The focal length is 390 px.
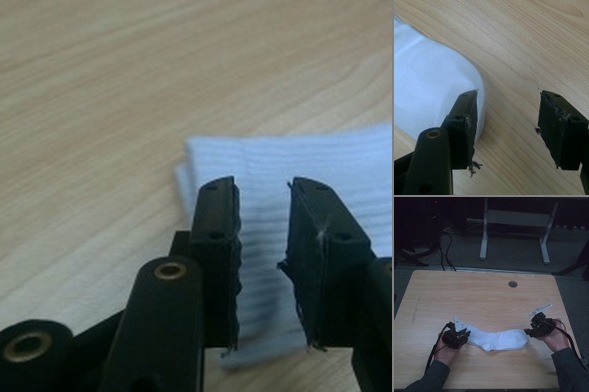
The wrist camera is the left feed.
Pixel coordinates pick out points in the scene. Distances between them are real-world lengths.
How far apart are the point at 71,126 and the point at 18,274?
2.51 inches

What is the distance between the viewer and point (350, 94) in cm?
16.0

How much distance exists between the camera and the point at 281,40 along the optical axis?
0.18 m

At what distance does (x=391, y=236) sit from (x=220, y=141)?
6.9cm

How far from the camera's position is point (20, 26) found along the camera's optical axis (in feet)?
0.66

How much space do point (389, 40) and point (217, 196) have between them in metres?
0.14

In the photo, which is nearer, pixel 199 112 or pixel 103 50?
pixel 199 112

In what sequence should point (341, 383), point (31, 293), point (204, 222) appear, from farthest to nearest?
point (31, 293)
point (341, 383)
point (204, 222)

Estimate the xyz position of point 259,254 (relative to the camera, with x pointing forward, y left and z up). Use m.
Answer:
(0.113, -0.019, -0.017)

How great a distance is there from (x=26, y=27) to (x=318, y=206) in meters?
0.18

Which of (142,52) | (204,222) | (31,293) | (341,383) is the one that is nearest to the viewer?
(204,222)

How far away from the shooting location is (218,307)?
77 mm

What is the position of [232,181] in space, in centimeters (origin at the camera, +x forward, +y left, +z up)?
(9.7, -1.0, 0.4)

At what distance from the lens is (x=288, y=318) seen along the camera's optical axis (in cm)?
11.8

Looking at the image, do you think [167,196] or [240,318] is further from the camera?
[167,196]

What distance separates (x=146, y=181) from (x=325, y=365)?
8.9cm

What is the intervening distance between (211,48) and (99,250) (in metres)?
0.11

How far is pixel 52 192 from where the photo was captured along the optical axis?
151 mm

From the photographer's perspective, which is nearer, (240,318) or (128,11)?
(240,318)

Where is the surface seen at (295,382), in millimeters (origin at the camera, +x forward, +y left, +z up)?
(111, -30, -55)

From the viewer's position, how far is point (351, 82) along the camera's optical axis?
0.533 ft

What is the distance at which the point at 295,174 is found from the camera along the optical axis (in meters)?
0.13

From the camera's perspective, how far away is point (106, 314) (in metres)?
0.13
